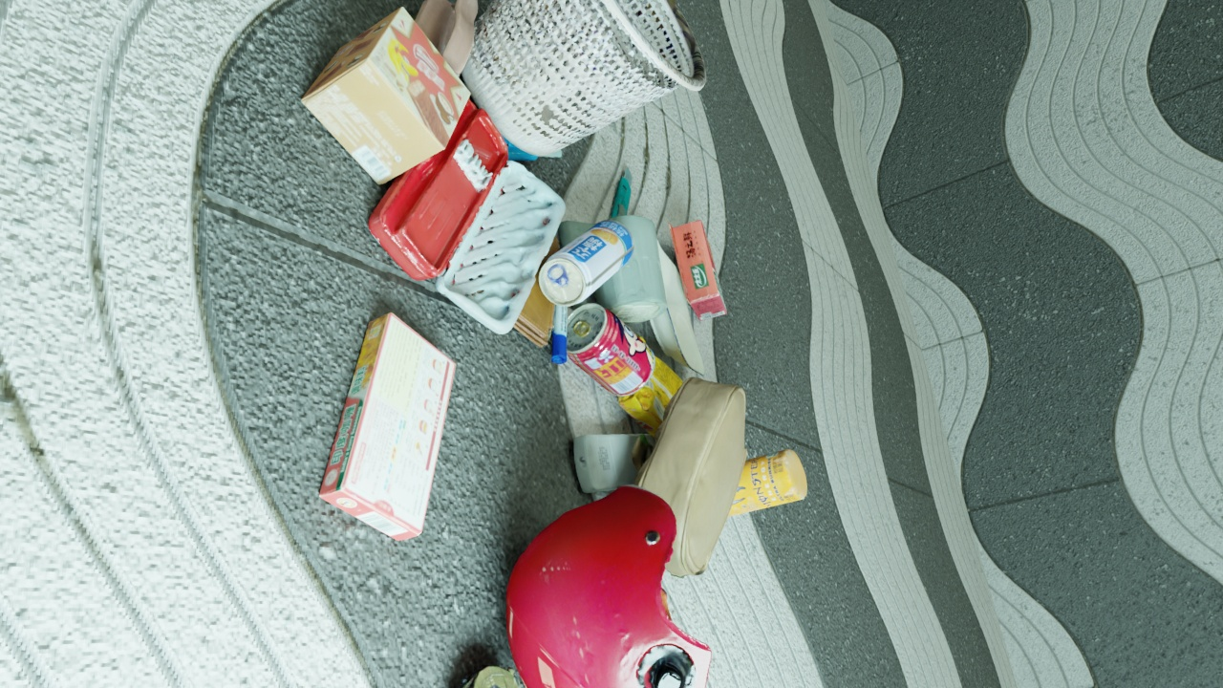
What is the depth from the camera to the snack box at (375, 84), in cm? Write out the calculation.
Opposite edges: (349, 41), (438, 153)
Real size across the view ≈ 12.0 cm
Size in the image = sqrt((438 - 349)^2 + (153 - 41)^2) = 143 px
Focal length ≈ 880 px
Depth = focal length * real size / size in the image = 880 * 12.0 / 143 = 73.8 cm
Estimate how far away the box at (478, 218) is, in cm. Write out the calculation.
Opposite edges: (394, 180), (525, 306)
Real size across the view ≈ 16.6 cm
Size in the image = sqrt((525 - 394)^2 + (306 - 180)^2) = 182 px
Depth = focal length * real size / size in the image = 880 * 16.6 / 182 = 80.3 cm
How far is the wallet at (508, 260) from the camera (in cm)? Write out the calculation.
Opposite edges: (519, 175), (500, 334)
Real size across the view ≈ 16.0 cm
Size in the image = sqrt((519 - 500)^2 + (334 - 175)^2) = 160 px
Depth = focal length * real size / size in the image = 880 * 16.0 / 160 = 88.0 cm
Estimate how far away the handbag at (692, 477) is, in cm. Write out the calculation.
Opposite edges: (730, 385), (672, 575)
Real size across the view ≈ 20.8 cm
Size in the image = sqrt((730 - 672)^2 + (575 - 385)^2) = 199 px
Depth = focal length * real size / size in the image = 880 * 20.8 / 199 = 92.0 cm
